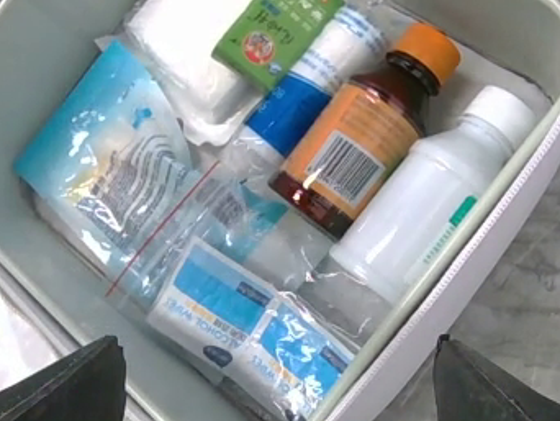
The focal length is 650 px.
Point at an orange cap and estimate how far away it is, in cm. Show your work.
Position in the image: (424, 41)
Opposite edges: (405, 32), (456, 68)
Apparent size = √((456 − 405)² + (68 − 32)²) = 62 px
Actual size ≈ 2.8 cm
Distance = focal length × actual size / apparent size = 650 × 2.8 / 62 = 29.4 cm
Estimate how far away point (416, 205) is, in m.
0.26
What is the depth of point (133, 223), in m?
0.34
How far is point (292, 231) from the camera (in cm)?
31.0
